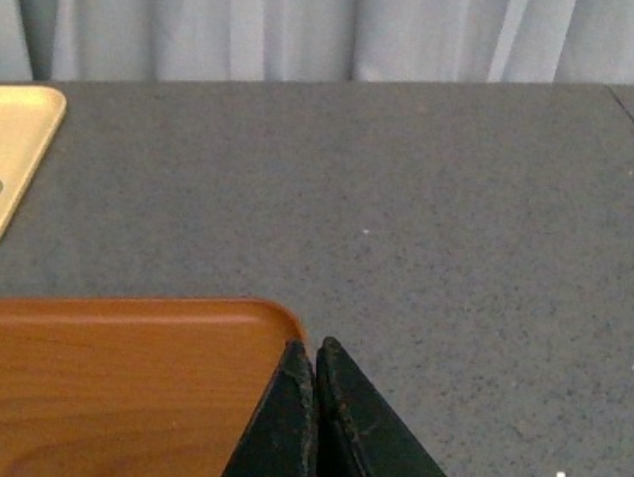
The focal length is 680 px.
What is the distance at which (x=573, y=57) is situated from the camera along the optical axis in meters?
0.617

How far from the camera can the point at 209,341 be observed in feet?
1.228

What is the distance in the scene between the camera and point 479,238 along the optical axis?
18.16 inches

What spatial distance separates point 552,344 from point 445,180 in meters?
0.162

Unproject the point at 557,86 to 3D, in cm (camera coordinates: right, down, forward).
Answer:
(22.0, -14.0, 63.8)

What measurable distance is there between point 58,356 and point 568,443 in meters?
0.263

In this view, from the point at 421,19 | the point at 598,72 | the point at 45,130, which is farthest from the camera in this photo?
the point at 598,72

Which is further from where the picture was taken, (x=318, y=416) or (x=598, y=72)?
(x=598, y=72)

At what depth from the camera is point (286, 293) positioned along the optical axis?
1.347ft

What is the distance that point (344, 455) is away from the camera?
0.079 meters

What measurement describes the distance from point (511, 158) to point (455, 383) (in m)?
0.236

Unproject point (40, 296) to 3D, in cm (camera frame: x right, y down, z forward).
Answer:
(-16.6, 3.5, 39.8)

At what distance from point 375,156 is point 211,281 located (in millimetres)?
186

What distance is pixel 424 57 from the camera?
1.983 feet

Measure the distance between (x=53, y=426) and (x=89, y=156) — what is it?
0.818ft

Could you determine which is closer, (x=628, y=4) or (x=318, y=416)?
(x=318, y=416)

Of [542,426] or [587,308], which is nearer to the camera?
[542,426]

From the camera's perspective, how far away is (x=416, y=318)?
1.312ft

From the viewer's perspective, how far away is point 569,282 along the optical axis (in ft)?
1.423

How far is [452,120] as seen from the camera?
1.912 feet

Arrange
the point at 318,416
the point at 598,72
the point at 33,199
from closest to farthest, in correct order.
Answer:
the point at 318,416
the point at 33,199
the point at 598,72

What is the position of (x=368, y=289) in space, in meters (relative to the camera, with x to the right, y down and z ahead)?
(0.030, 0.031, 0.416)

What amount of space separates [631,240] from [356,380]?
431mm
